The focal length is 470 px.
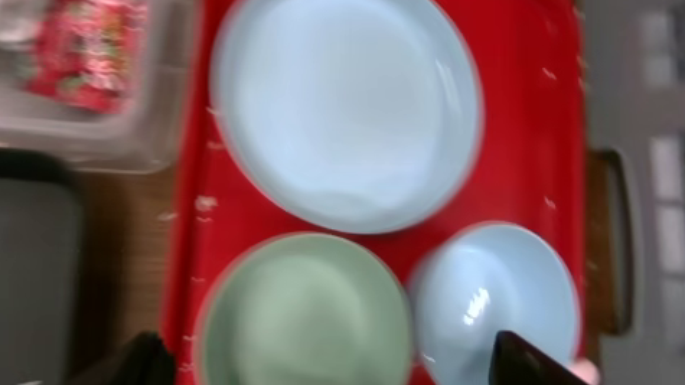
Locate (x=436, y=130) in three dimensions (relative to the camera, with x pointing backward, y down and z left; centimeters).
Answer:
(-34.4, -4.5, -6.8)

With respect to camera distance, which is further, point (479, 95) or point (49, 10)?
point (479, 95)

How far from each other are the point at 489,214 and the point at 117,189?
0.257m

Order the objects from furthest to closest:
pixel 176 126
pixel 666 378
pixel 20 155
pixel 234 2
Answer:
pixel 666 378
pixel 234 2
pixel 176 126
pixel 20 155

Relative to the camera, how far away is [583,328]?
373mm

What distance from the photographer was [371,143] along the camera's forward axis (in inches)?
12.86

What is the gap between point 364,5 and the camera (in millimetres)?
335

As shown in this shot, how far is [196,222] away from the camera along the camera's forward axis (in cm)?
28.3

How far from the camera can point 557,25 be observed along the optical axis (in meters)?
0.393

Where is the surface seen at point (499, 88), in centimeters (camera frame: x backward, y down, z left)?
(-37.1, -8.2, -12.4)

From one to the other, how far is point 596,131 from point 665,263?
11.4 centimetres

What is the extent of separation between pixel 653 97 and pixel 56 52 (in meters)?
0.399

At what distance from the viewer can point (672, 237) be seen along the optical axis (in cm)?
33.7

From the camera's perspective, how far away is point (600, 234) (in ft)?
1.279

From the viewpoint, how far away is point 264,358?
11.22 inches

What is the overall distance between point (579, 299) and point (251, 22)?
12.27 inches

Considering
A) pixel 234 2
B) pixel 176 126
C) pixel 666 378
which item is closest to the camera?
pixel 176 126

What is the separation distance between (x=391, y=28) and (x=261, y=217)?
0.167 meters

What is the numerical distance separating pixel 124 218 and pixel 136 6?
124mm

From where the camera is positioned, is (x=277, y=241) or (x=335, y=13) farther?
(x=335, y=13)

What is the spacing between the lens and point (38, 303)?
9.87 inches

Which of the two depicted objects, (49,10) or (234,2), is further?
(234,2)

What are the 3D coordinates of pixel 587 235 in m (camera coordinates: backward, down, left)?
(-0.385, 0.035, -0.200)
